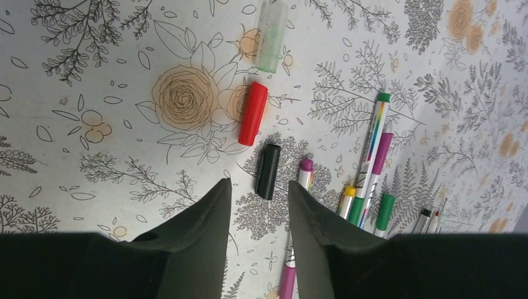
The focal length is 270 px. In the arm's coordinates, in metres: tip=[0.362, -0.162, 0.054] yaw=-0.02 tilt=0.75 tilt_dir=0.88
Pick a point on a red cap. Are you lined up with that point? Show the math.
Red cap: at (252, 124)
Spot straight below the gripper: (228, 161)
Error right in the picture ≈ 0.013 m
Error up in the picture ≈ 0.026 m
Picture right, in the arm's axes = (cos(yaw), sin(yaw)) = (cos(-0.02), sin(-0.02)) = (1.000, -0.020)
Picture up, in the arm's axes = (-sin(yaw), cos(yaw)) = (0.020, 1.000)
Move = error right · picture right + error up · picture up = 0.013 · (1.000, -0.020) + 0.026 · (0.020, 1.000) = (0.014, 0.026) m
New position = tip + move = (0.362, -0.162) + (0.014, 0.026) = (0.376, -0.136) m
Distance to move = √(0.014² + 0.026²) = 0.030 m
Lined up (within 0.02 m)? 0.030 ≥ 0.02, so no
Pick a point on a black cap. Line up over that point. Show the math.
Black cap: at (268, 171)
Spot straight below the gripper: (228, 161)
Error right in the picture ≈ 0.026 m
Error up in the picture ≈ -0.009 m
Picture right, in the arm's axes = (cos(yaw), sin(yaw)) = (cos(-0.02), sin(-0.02)) = (1.000, -0.020)
Picture up, in the arm's axes = (-sin(yaw), cos(yaw)) = (0.020, 1.000)
Move = error right · picture right + error up · picture up = 0.026 · (1.000, -0.020) + (-0.009) · (0.020, 1.000) = (0.026, -0.010) m
New position = tip + move = (0.362, -0.162) + (0.026, -0.010) = (0.388, -0.172) m
Distance to move = √(0.026² + (-0.010)²) = 0.028 m
Lined up before moving (within 0.02 m)? 0.028 ≥ 0.02, so no
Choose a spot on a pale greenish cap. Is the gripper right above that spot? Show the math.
Pale greenish cap: at (271, 37)
Spot straight below the gripper: (228, 161)
Error right in the picture ≈ 0.030 m
Error up in the picture ≈ 0.082 m
Picture right, in the arm's axes = (cos(yaw), sin(yaw)) = (cos(-0.02), sin(-0.02)) = (1.000, -0.020)
Picture up, in the arm's axes = (-sin(yaw), cos(yaw)) = (0.020, 1.000)
Move = error right · picture right + error up · picture up = 0.030 · (1.000, -0.020) + 0.082 · (0.020, 1.000) = (0.032, 0.081) m
New position = tip + move = (0.362, -0.162) + (0.032, 0.081) = (0.394, -0.081) m
Distance to move = √(0.032² + 0.081²) = 0.087 m
Lined up (within 0.02 m)? 0.087 ≥ 0.02, so no
